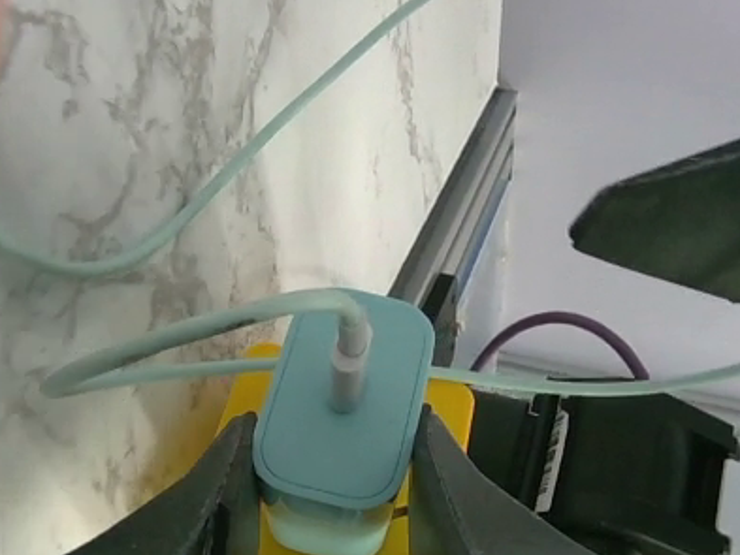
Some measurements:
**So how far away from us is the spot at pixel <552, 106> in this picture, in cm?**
57.9

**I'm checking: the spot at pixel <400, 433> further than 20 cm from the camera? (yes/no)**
no

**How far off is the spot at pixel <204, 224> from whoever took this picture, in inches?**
7.0

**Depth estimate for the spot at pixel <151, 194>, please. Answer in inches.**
6.1

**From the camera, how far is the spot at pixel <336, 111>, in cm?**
24.5

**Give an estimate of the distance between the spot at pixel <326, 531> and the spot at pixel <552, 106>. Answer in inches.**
19.7

